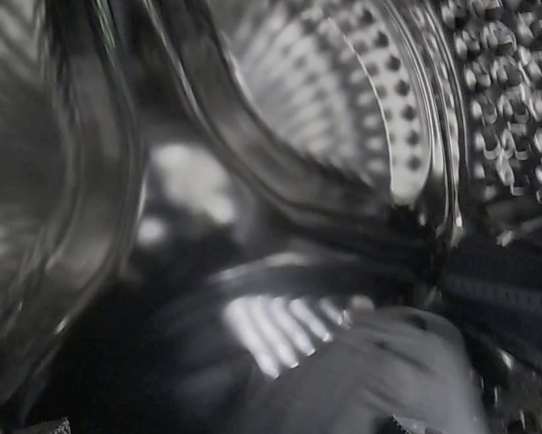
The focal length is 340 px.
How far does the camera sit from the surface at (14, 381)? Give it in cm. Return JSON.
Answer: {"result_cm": 18}
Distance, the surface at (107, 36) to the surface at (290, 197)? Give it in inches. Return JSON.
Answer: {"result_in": 6}
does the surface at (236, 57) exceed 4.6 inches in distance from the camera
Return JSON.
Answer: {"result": true}
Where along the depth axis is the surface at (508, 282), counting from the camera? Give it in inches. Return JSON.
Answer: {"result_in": 9}
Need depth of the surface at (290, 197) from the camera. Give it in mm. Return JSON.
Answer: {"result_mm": 223}
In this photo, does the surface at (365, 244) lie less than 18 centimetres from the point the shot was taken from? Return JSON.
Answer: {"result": false}
